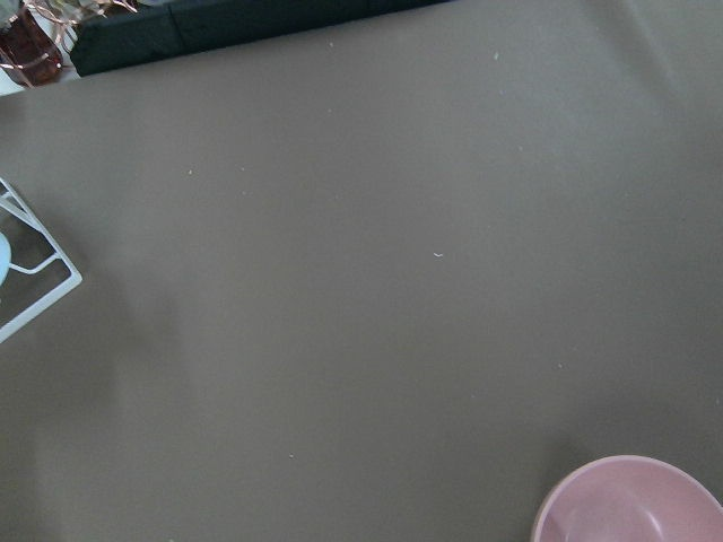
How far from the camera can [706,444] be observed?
0.402 metres

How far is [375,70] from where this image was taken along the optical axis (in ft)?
1.656

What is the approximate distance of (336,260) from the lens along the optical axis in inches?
17.52

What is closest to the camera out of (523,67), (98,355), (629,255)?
(98,355)

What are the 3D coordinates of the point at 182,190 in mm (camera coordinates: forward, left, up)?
(464, 158, 74)

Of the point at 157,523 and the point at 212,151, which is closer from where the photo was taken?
the point at 157,523

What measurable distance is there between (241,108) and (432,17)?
212mm

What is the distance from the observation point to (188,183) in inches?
18.34

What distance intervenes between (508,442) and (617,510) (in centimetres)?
8.8

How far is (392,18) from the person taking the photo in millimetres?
524

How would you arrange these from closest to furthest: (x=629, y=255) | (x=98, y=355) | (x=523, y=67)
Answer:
1. (x=98, y=355)
2. (x=629, y=255)
3. (x=523, y=67)

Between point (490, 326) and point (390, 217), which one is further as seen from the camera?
point (390, 217)

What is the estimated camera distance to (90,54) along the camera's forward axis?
0.491 metres

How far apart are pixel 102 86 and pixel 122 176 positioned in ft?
0.332

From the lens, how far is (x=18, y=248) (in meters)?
0.445

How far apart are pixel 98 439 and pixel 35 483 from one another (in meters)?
0.054

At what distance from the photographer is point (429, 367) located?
0.418 metres

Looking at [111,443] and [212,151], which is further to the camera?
[212,151]

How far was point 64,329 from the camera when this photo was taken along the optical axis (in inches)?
16.77

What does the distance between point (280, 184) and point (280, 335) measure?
5.36 inches

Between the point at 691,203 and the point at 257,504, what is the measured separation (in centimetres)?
44.3

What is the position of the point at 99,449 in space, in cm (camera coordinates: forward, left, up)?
(39.8, 19.9, -13.3)

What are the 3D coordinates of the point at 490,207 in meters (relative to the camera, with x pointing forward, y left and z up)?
(0.461, -0.113, 0.059)
